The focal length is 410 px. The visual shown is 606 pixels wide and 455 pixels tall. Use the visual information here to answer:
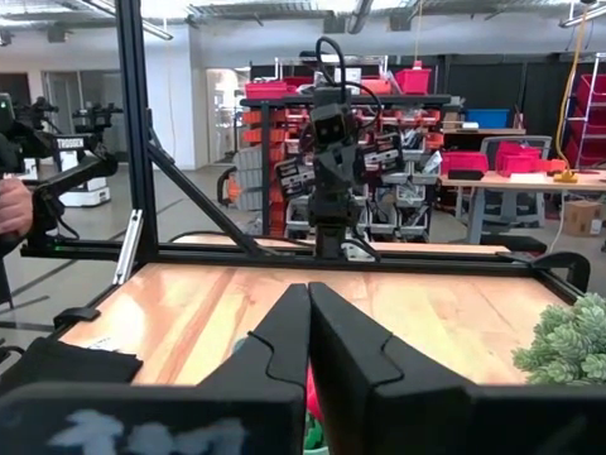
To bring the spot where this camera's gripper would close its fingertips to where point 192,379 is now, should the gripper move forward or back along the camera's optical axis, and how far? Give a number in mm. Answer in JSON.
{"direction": "forward", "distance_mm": 349}

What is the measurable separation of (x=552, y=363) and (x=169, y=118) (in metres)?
5.111

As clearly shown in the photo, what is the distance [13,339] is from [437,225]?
3168mm

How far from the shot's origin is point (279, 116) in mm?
2694

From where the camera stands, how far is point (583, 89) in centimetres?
392.6

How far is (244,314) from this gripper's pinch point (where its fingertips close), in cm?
53.3

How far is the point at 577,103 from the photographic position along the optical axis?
3971 millimetres

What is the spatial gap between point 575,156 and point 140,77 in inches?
168.61

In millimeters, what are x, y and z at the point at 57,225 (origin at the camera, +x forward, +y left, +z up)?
(819, 520, 4)

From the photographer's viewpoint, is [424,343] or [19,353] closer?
[19,353]

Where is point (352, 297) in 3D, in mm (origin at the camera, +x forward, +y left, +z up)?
(697, -82, -118)

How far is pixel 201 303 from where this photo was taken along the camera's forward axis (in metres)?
0.650

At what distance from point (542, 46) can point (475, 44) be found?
68.7 cm

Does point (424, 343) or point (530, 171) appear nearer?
point (424, 343)

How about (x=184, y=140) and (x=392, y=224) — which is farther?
(x=184, y=140)

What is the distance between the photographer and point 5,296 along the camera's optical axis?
228.5 centimetres

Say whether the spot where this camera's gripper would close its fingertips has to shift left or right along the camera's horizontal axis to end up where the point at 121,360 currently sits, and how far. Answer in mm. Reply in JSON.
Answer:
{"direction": "left", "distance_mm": 215}

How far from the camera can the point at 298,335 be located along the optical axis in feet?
0.240

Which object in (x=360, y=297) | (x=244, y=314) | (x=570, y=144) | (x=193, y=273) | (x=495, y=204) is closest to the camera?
(x=244, y=314)

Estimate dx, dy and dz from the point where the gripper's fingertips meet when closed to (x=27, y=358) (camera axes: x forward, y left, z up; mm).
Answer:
(325, 314, -130)

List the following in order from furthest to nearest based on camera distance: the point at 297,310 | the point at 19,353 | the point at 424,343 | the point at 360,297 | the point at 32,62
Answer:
1. the point at 32,62
2. the point at 360,297
3. the point at 424,343
4. the point at 19,353
5. the point at 297,310

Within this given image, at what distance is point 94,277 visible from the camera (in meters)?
2.789

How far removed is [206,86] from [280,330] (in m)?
5.374

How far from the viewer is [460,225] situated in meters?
3.636

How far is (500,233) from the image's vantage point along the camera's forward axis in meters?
3.126

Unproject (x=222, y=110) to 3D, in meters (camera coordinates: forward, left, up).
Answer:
(5.071, 1.013, 1.468)

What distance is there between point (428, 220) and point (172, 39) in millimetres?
3888
